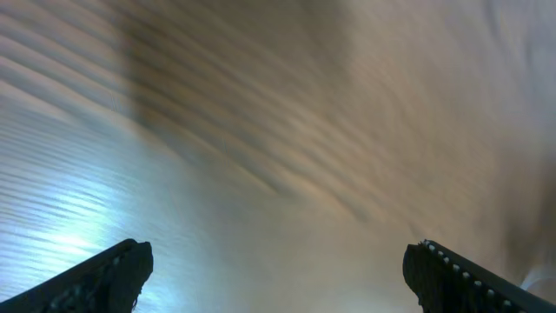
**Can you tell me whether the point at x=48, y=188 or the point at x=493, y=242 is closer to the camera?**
The point at x=48, y=188.

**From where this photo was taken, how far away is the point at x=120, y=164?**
About 17.4cm.

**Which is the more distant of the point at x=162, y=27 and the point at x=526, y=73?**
The point at x=526, y=73.

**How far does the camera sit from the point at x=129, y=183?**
About 17.8cm.

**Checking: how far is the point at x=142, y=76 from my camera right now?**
About 17.0cm.

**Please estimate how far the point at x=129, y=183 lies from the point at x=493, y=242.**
About 43.0cm.

